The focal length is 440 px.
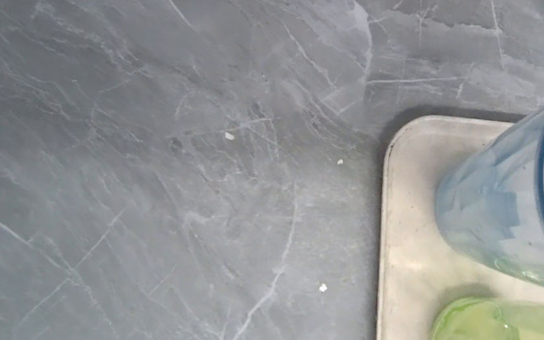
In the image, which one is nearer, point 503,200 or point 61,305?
point 503,200

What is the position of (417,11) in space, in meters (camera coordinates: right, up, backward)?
(0.102, 0.105, -0.293)

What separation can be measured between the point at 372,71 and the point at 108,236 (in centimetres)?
18.4

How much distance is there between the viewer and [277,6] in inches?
11.62

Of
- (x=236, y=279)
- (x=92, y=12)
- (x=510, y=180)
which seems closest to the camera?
(x=510, y=180)

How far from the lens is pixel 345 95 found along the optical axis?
28.7 centimetres

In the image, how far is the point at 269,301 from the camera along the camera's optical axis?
273mm

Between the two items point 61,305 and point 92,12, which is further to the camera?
point 92,12

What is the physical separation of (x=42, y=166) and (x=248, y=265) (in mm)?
126

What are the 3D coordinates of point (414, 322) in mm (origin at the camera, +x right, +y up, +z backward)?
(90, -90, -266)

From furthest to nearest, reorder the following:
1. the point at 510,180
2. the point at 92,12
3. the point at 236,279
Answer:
1. the point at 92,12
2. the point at 236,279
3. the point at 510,180

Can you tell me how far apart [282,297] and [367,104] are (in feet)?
0.412

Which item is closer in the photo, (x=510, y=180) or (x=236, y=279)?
(x=510, y=180)

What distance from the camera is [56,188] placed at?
11.23 inches

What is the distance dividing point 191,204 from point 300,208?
0.210ft

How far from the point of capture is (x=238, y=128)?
0.286 meters

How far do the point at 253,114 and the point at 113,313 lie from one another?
131 millimetres

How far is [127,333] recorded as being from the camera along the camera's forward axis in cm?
27.4

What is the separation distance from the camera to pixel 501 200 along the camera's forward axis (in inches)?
6.45

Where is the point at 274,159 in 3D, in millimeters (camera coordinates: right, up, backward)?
(4, 6, -283)

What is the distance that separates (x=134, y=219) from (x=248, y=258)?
0.222 feet

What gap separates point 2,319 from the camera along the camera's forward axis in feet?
0.911

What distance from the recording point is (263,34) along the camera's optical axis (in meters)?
0.293
